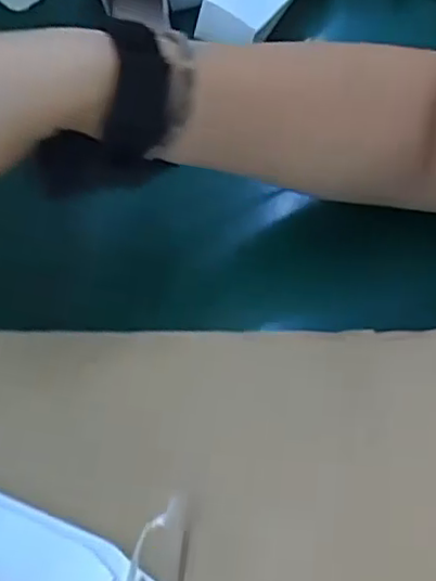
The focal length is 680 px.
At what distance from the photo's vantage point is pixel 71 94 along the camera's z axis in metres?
0.268

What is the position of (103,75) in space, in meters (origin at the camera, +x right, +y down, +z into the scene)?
(-0.044, -0.084, 0.266)

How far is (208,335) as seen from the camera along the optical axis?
35.1 cm

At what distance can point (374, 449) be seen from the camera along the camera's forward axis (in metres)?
0.330

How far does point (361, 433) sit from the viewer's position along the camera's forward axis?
1.086 ft

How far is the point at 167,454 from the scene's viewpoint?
0.334 meters

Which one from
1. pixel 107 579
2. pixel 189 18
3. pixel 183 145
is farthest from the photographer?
pixel 189 18

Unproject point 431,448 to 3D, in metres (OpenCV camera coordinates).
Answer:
(0.104, 0.077, 0.324)

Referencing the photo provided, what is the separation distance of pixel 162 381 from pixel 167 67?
0.498 ft

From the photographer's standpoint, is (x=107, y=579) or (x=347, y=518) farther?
(x=347, y=518)

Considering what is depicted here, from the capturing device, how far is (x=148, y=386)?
34.5cm

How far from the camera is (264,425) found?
33.5 centimetres

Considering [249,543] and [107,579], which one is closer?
[107,579]

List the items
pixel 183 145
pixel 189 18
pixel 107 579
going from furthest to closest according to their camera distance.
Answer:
pixel 189 18
pixel 183 145
pixel 107 579

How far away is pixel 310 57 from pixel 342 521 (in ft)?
0.724

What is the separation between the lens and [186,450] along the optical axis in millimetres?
334

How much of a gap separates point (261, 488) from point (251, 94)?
18.7 cm

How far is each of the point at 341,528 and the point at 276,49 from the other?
22.7 cm

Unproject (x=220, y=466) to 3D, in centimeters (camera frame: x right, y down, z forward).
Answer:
(0.2, 8.5, 33.3)

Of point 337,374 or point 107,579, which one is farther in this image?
point 337,374

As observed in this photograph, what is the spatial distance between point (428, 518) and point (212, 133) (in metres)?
0.208

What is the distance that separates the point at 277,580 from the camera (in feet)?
1.045
